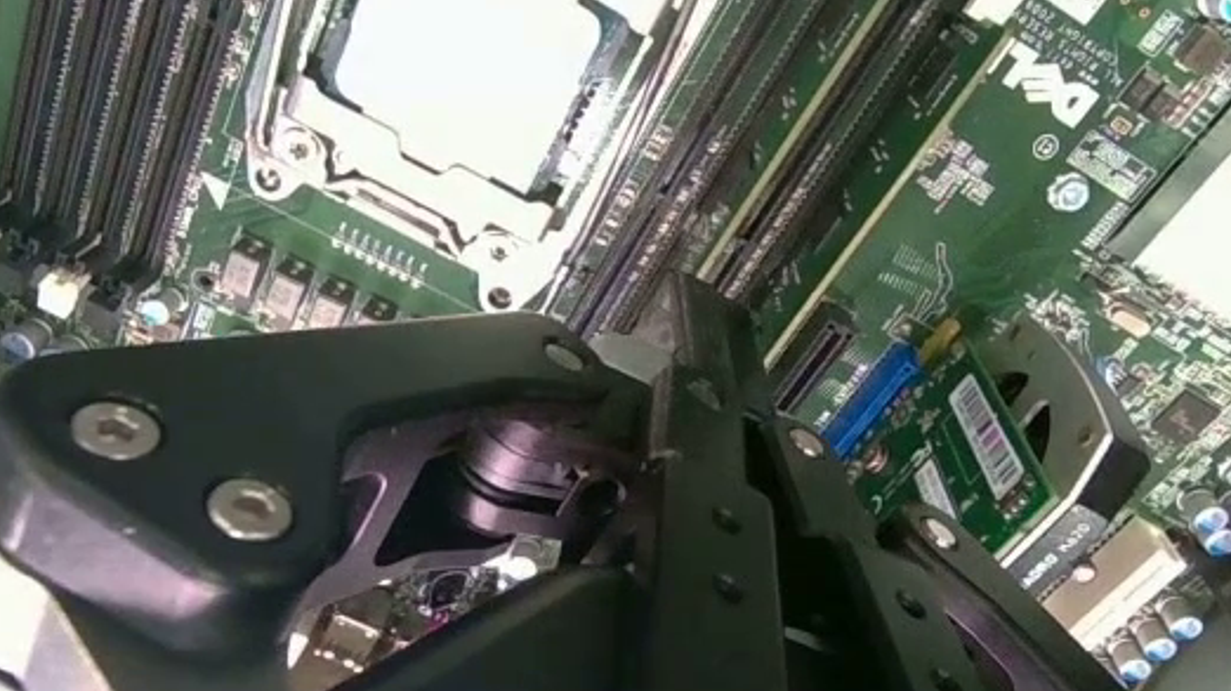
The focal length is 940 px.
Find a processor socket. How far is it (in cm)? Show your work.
Location: (498, 8)
Endpoints: (284, 1), (660, 102)
Apparent size = √((660 - 284)² + (102 - 1)²) = 389 px
True size ≈ 7.6 cm
Distance from the camera = focal length · true size / apparent size = 940 · 7.6 / 389 = 18.4 cm
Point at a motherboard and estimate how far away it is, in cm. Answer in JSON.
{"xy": [1005, 104], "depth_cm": 18.7}
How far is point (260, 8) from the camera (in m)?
0.184
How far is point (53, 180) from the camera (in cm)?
20.2
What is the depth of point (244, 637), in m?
0.070
